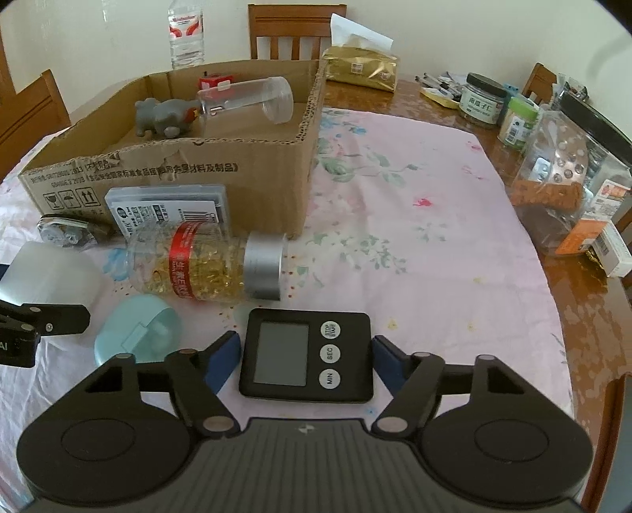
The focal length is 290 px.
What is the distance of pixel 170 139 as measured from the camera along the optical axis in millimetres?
262

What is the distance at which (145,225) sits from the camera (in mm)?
165

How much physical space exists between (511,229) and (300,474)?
27.3 cm

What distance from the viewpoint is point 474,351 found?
0.157 metres

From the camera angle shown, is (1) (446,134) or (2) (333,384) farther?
(1) (446,134)

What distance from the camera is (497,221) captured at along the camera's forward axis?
0.747 ft

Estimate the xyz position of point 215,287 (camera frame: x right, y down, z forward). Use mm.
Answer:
(-48, 8, 150)

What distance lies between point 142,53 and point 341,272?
1.488 m

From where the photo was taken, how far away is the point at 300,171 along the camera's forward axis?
155 mm

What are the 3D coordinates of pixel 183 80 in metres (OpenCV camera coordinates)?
(-0.165, -0.255, 0.308)

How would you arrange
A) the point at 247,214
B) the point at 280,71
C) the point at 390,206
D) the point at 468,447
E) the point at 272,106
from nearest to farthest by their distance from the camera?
1. the point at 468,447
2. the point at 247,214
3. the point at 390,206
4. the point at 272,106
5. the point at 280,71

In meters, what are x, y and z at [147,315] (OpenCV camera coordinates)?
(-0.087, 0.024, 0.143)

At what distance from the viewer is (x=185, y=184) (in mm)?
158

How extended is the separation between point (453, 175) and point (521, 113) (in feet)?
0.672

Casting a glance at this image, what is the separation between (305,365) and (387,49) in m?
0.458

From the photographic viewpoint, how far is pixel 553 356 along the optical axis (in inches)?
5.92

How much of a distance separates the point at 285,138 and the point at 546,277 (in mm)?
273

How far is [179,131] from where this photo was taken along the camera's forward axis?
0.258 meters

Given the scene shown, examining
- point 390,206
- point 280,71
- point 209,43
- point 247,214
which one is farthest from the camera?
point 209,43

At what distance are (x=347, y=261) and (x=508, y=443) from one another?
16.0 centimetres

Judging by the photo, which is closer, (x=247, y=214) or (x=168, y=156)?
(x=168, y=156)

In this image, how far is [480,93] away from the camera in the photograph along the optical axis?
0.331m

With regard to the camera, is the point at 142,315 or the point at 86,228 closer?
the point at 142,315
